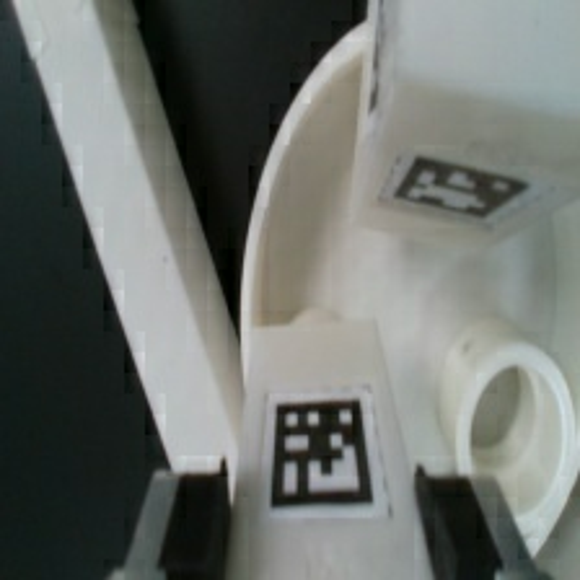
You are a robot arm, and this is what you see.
Point (x=110, y=392) appears at a camera distance of 6.2 in.
Point (x=3, y=472) appears at a camera distance of 6.4 in.
Point (x=107, y=337) appears at a camera distance of 6.1 in.
